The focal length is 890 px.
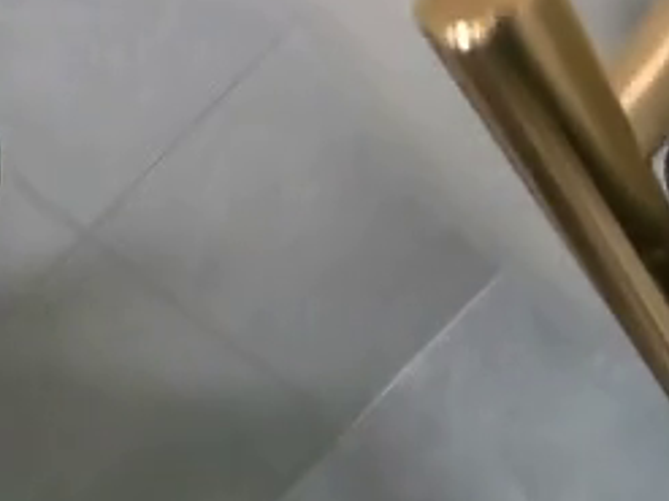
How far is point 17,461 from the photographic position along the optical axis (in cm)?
74.3

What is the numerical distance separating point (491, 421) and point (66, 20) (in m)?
0.53

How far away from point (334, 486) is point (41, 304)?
0.38 meters

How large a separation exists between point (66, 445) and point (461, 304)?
15.81 inches

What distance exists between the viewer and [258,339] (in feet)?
2.62

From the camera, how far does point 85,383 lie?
731mm

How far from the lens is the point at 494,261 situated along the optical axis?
0.89m

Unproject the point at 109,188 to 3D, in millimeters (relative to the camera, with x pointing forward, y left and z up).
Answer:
(639, 167, 47)

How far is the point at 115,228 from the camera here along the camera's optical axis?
66.1 cm

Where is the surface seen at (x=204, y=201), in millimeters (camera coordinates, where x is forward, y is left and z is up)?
(688, 103, 40)

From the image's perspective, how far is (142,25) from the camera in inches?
22.78

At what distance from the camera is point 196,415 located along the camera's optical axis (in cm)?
81.3

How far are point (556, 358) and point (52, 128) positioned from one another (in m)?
0.50

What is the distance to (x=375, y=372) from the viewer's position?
0.90 m

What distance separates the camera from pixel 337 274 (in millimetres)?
800

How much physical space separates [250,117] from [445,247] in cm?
26.8

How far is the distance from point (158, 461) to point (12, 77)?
0.41m

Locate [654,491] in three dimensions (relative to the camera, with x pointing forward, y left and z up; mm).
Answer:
(740, -252, -189)
